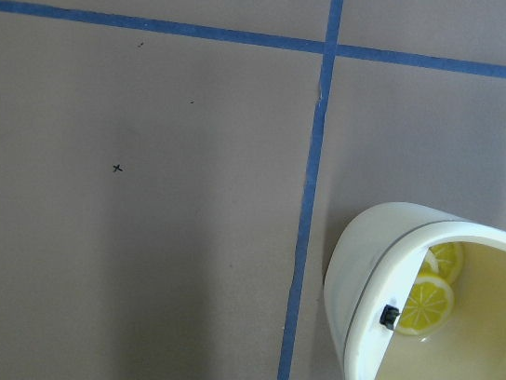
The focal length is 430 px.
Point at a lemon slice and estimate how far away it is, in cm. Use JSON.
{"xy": [431, 301], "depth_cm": 36.6}
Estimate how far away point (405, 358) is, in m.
0.36
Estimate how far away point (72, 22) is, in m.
0.37
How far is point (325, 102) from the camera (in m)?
0.37
